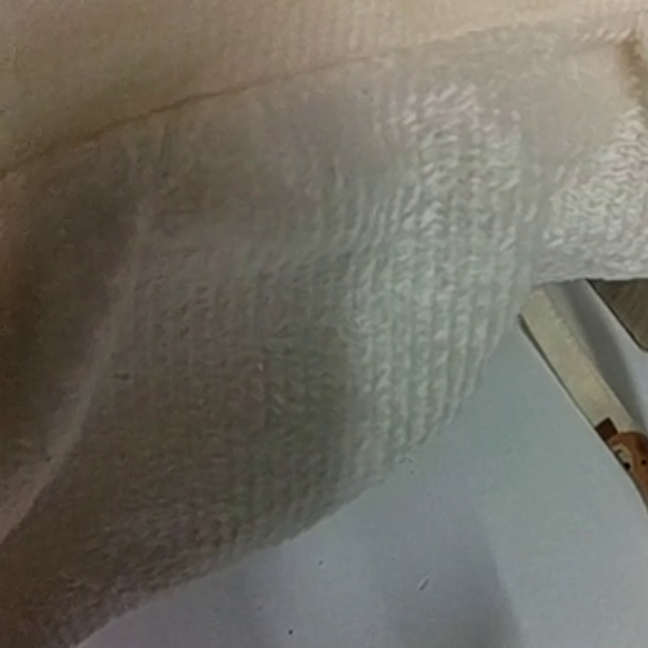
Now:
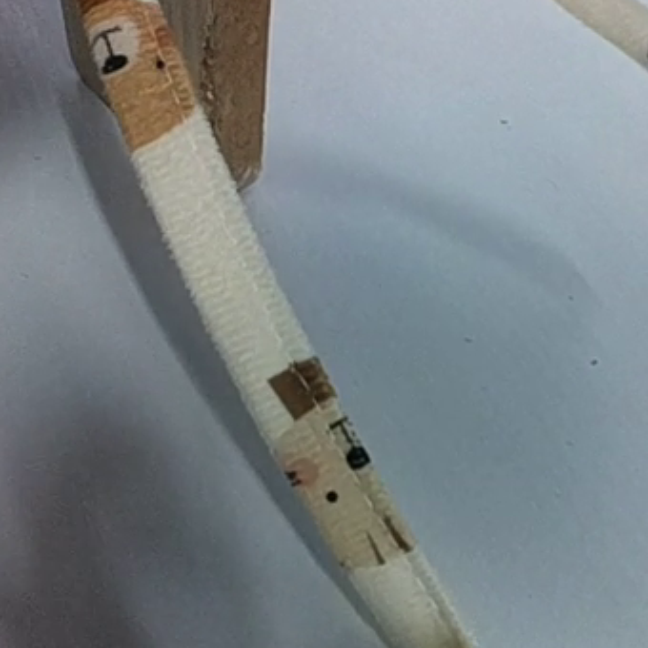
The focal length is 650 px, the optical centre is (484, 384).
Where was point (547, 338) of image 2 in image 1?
out of view
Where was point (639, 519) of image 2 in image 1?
out of view
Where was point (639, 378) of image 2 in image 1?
out of view
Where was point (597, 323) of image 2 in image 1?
out of view
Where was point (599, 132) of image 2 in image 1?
out of view
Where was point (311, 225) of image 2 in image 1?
out of view
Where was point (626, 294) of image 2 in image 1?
out of view
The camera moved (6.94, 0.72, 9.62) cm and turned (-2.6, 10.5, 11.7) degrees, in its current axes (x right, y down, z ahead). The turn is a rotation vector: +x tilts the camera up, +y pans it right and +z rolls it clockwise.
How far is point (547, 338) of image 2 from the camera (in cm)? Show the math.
Match in image 1: out of view, so can't triangulate
Depth by eye ≈ 13.9 cm
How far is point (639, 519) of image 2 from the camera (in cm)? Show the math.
Match in image 1: out of view, so can't triangulate
Depth by eye ≈ 12.5 cm
